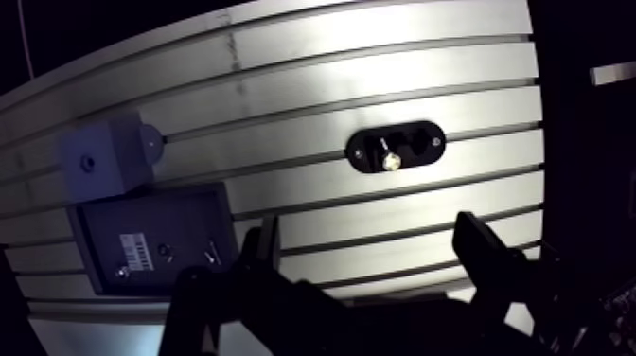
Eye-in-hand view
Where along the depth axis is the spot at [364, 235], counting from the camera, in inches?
Approx. 15.5 inches
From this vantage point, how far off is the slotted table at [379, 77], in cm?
Approx. 34.9 centimeters
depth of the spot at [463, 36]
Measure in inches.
Approx. 13.0 inches
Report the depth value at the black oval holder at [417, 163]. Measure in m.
Approx. 0.360 meters
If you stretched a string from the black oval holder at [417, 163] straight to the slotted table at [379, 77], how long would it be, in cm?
Approx. 9.6 centimeters
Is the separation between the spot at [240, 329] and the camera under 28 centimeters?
No
